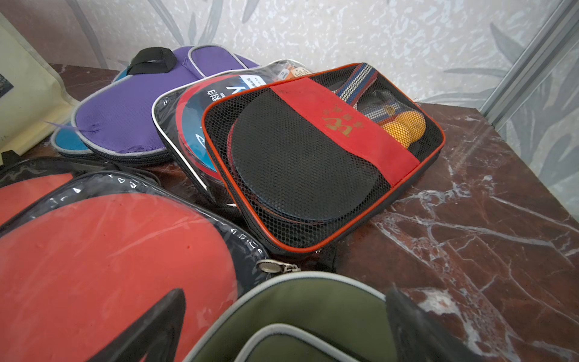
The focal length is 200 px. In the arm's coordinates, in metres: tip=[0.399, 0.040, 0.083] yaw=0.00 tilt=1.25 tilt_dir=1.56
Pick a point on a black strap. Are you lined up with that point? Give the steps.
Black strap: at (155, 59)
Going straight down, the gripper lands at: (282, 319)
Error right in the image: about -0.181 m
Error up in the image: about 0.277 m
Image right, in the arm's axes = (cos(yaw), sin(yaw)) = (cos(0.00), sin(0.00)) = (1.000, 0.000)
Image up, in the arm's axes = (-sin(yaw), cos(yaw)) = (0.000, 1.000)
Move = error right * image right + error up * image up = -0.181 * (1.000, 0.000) + 0.277 * (0.000, 1.000) = (-0.181, 0.277) m
New position = tip + move = (0.399, 0.040) + (-0.181, 0.277) = (0.218, 0.317) m
Distance to move = sqrt((-0.181)^2 + 0.277^2) = 0.331 m
Lined up (within 0.02 m)? 0.331 >= 0.02, so no
